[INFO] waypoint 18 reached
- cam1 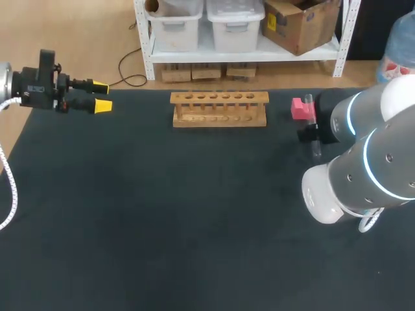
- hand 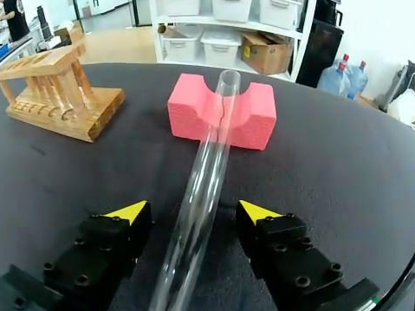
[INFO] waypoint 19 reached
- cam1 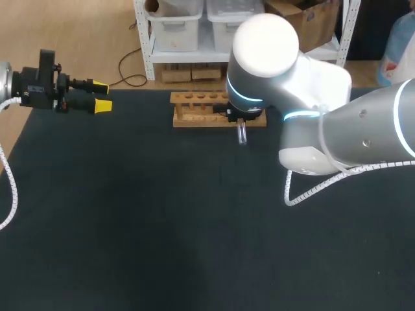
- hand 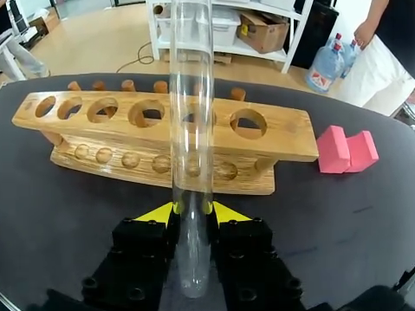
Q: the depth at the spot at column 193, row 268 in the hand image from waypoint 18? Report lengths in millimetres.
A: About 92 millimeters
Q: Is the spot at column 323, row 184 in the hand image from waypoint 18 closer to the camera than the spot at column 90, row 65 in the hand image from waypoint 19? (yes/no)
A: Yes
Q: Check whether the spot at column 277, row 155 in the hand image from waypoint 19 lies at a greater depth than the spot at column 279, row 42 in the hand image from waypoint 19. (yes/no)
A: No
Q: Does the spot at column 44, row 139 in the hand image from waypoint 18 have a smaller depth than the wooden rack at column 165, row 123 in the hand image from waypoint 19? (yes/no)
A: No
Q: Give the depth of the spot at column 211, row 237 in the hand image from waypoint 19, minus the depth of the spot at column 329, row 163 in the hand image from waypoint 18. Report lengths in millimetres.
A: -54 millimeters
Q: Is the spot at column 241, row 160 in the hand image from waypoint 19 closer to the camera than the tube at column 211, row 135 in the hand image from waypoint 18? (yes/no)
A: No
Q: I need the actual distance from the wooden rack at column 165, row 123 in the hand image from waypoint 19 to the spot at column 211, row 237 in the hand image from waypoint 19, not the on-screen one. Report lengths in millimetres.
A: About 67 millimeters
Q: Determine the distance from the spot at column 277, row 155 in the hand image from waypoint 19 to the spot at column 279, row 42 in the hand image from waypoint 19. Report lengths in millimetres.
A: About 1556 millimeters
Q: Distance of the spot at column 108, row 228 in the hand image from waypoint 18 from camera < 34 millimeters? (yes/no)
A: No
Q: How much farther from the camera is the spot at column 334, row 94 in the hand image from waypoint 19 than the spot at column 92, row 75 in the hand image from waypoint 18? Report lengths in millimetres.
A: 1156 millimeters
